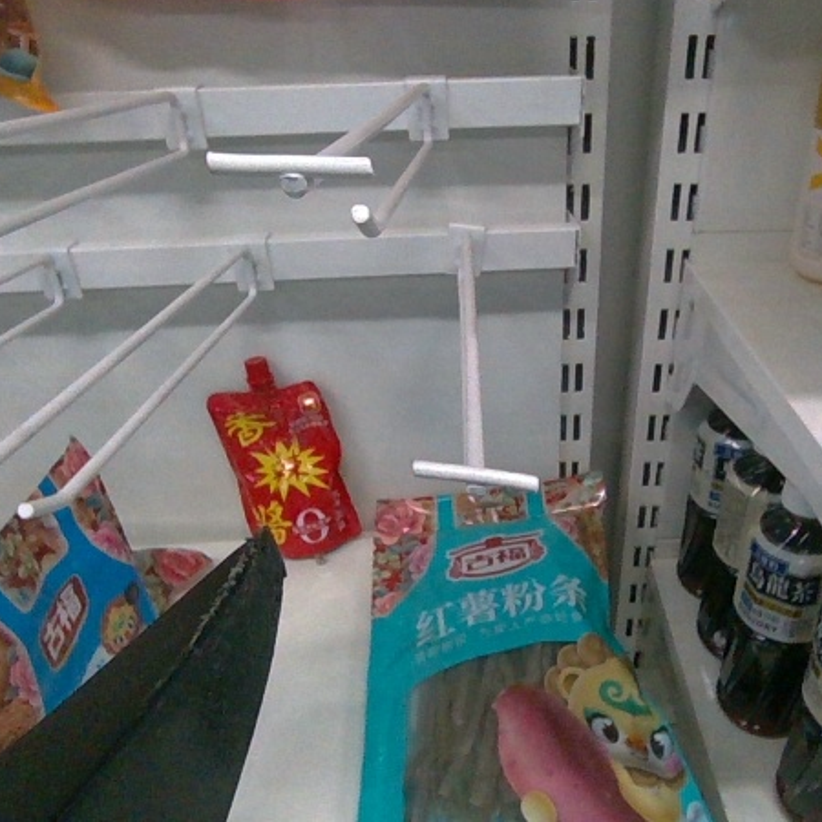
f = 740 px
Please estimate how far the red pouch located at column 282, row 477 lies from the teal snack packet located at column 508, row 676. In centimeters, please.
25.6 centimeters
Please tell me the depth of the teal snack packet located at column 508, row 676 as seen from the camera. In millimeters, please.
461 millimeters
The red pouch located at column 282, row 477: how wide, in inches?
3.6 inches
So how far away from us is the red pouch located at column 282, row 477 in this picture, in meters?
0.598 meters
